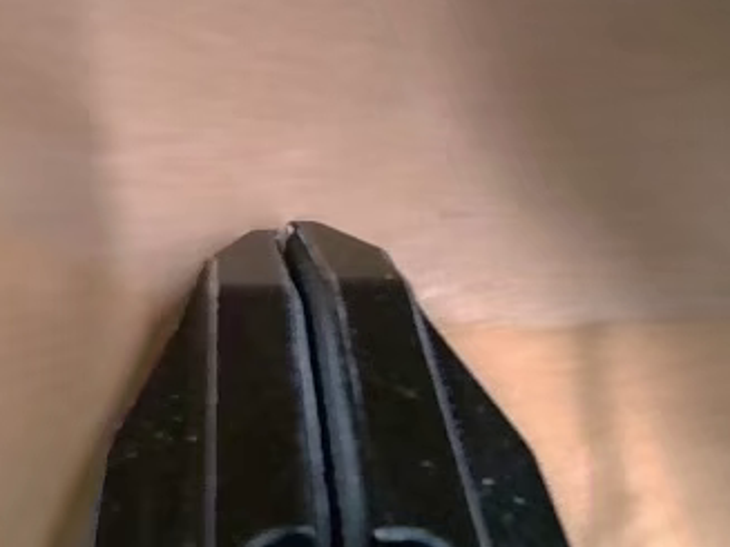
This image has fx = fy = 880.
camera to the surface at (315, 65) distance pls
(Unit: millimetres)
Approx. 115 millimetres
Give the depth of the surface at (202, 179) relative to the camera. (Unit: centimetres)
Approx. 10.1 centimetres
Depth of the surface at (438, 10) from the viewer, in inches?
Approx. 4.9 inches
